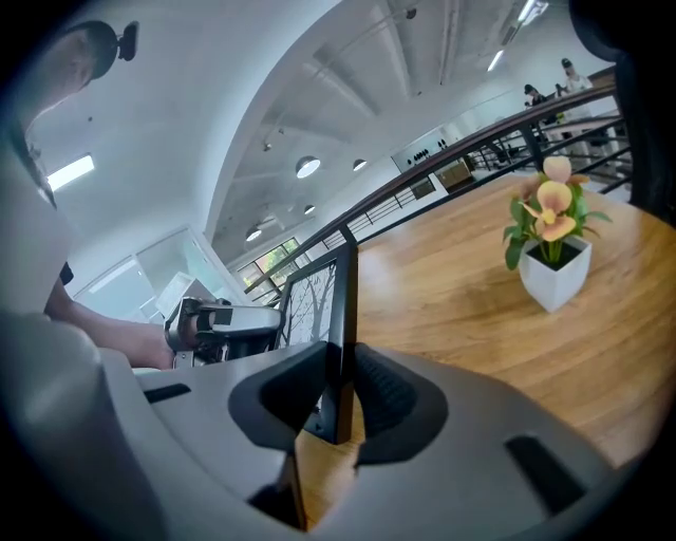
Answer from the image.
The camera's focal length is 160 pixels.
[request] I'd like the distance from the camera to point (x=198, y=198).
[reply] 170.3 cm.
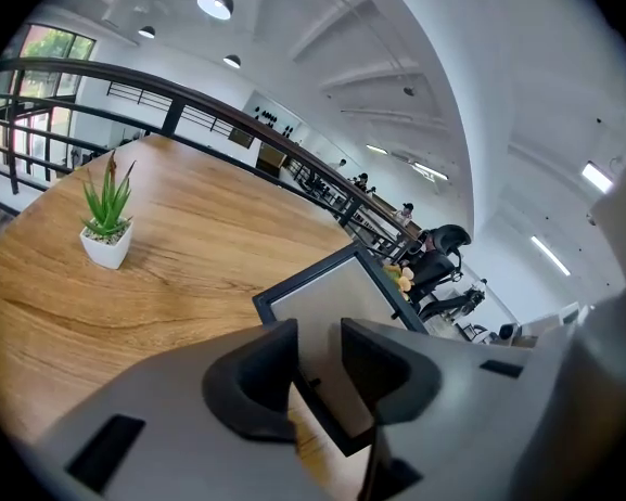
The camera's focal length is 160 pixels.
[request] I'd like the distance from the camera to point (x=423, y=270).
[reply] 62.9 cm.
